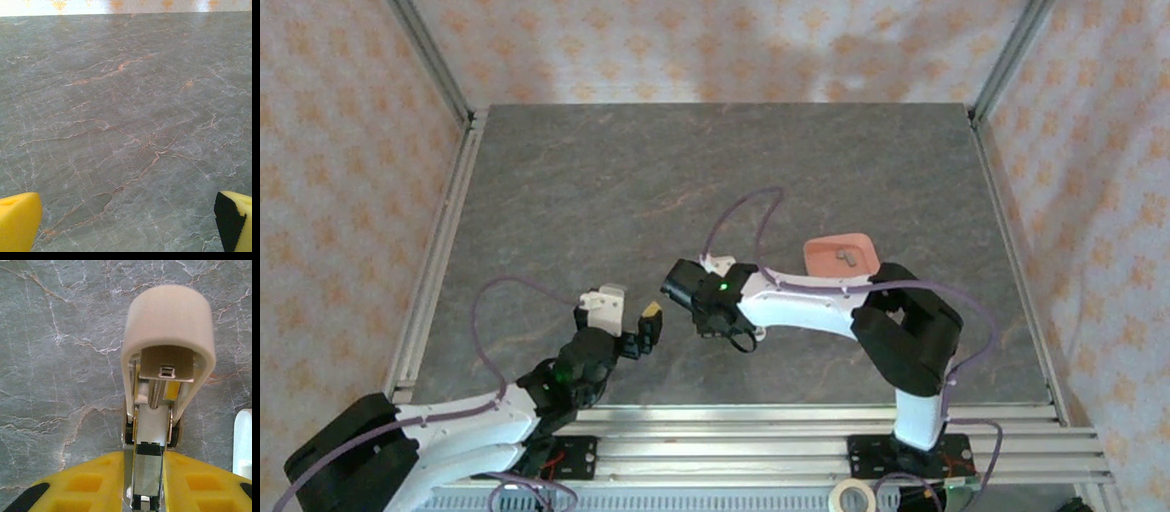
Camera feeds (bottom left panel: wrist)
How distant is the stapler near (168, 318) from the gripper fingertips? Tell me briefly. The separation between the fingertips and the stapler near (168, 318) measures 7.1 cm.
